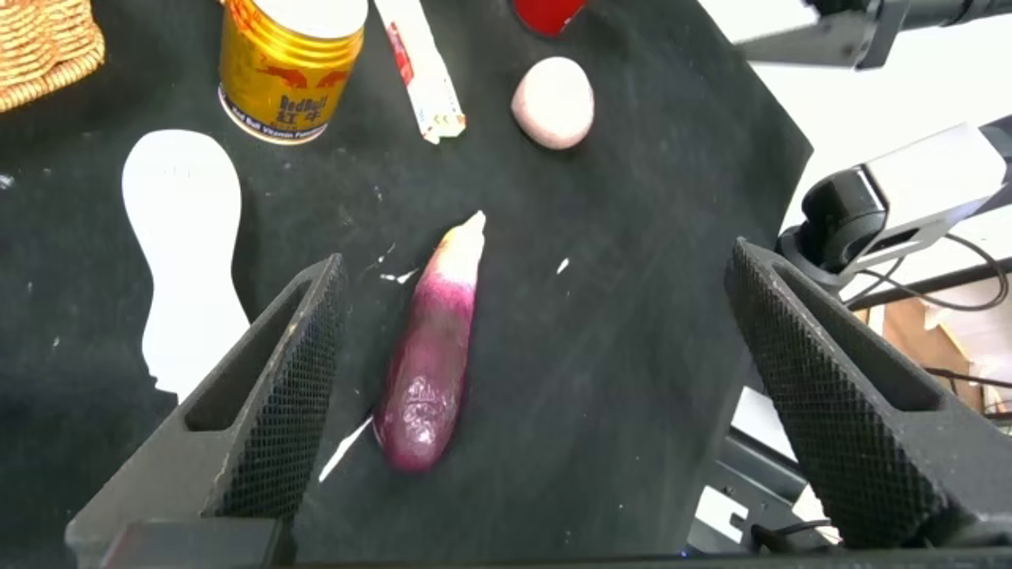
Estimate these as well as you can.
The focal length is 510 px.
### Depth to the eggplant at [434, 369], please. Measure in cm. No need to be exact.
26 cm

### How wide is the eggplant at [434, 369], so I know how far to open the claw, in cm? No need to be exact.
3 cm

